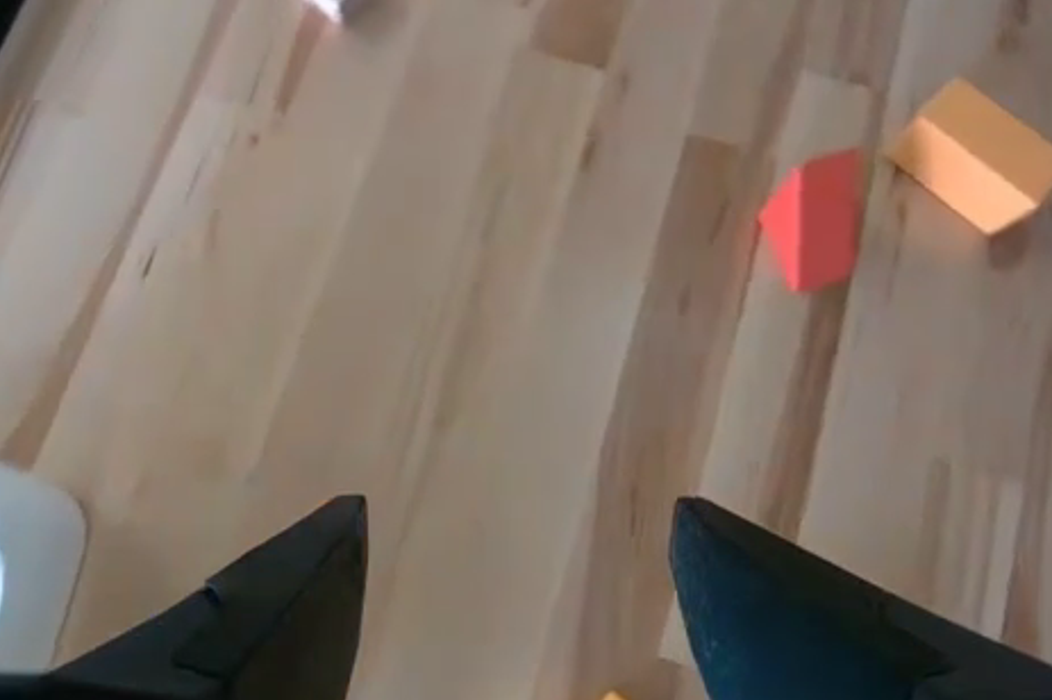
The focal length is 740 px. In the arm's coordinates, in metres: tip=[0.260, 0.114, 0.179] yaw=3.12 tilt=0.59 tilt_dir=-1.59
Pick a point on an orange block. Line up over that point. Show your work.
Orange block: pixel (982, 160)
Spot straight below the gripper: (491, 567)
Gap right in the image ≈ 0.207 m
Gap up in the image ≈ 0.167 m
Image right, in the arm's axes = (cos(yaw), sin(yaw)) = (cos(3.12), sin(3.12)) = (-1.000, 0.022)
Image up, in the arm's axes = (-sin(yaw), cos(yaw)) = (-0.022, -1.000)
Move = gap right · image right + gap up · image up = 0.207 · (-1.000, 0.022) + 0.167 · (-0.022, -1.000) = (-0.211, -0.162) m
Goal = tip + move = (0.260, 0.114) + (-0.211, -0.162) = (0.049, -0.048) m
Length of the move = √((-0.211)² + (-0.162)²) = 0.266 m
Lined up to begin with (within 0.02 m)? 0.266 ≥ 0.02, so no
